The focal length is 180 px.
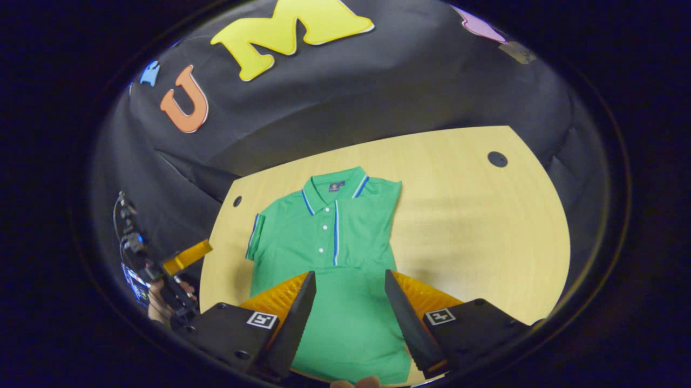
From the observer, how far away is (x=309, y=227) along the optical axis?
368 mm

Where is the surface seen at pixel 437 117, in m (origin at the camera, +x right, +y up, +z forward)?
(0.234, 0.237, 0.356)

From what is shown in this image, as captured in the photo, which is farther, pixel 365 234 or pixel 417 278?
pixel 365 234

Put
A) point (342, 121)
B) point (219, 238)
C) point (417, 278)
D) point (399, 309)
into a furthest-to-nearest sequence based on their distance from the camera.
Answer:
point (219, 238) > point (342, 121) > point (417, 278) > point (399, 309)

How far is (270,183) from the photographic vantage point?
0.554m

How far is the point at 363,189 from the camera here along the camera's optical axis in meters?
0.372

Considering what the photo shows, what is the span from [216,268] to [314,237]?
1.360 feet

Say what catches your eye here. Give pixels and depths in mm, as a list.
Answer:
- black cloth wall (378, 102): 345 mm
- green polo shirt (329, 253): 310 mm
- tabletop (475, 216): 237 mm

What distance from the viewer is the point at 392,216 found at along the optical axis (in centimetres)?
31.1

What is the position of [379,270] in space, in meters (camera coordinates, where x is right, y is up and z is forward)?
(0.053, -0.131, 0.254)

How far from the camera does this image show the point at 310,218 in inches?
15.10

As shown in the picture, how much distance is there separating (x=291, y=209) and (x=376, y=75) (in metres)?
0.417

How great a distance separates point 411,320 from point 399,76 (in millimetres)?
427

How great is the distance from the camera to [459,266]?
20.6cm

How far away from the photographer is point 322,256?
312mm

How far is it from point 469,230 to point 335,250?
241mm

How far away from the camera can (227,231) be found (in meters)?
0.502

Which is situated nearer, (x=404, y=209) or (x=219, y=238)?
(x=404, y=209)
